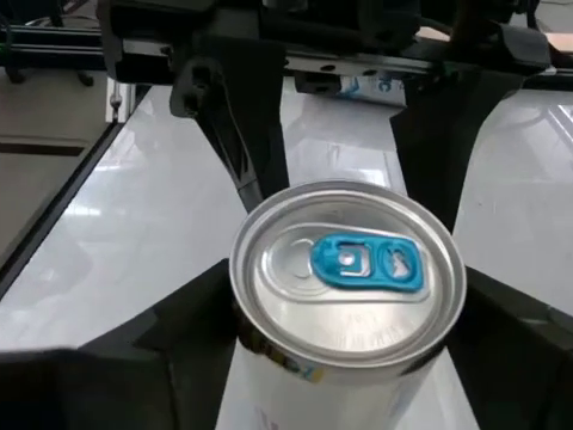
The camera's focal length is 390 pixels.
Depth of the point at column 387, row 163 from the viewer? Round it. I'd say 13 in.
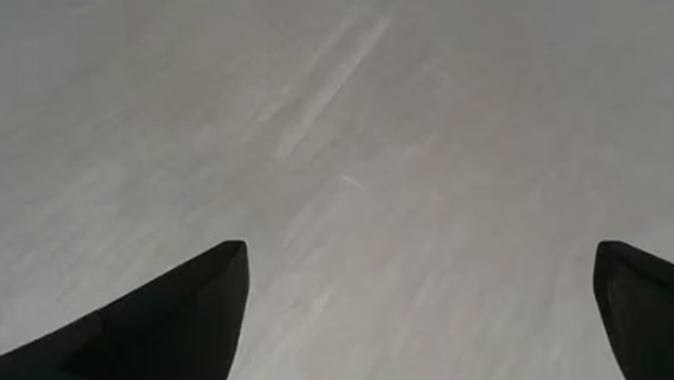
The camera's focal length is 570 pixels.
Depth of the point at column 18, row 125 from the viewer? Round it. I'd say 9 in.
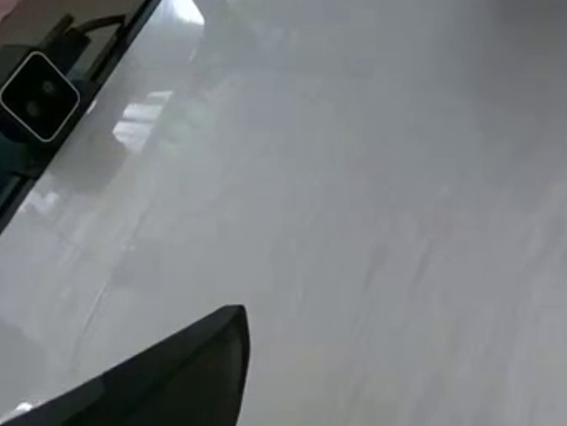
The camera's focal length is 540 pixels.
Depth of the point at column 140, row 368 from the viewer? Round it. I'd say 3 in.
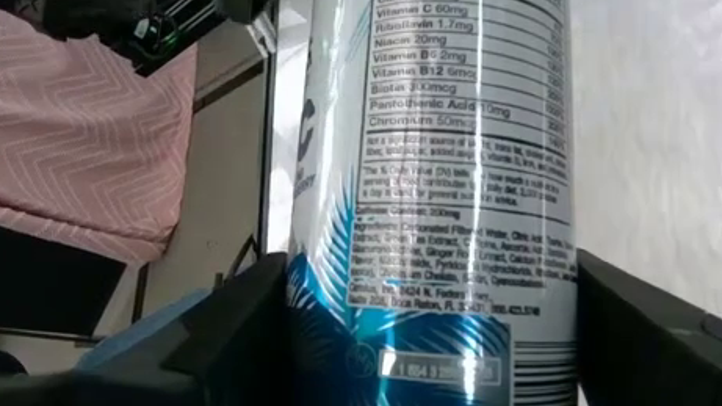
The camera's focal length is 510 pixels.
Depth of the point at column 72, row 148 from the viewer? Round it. I'd say 77 in.
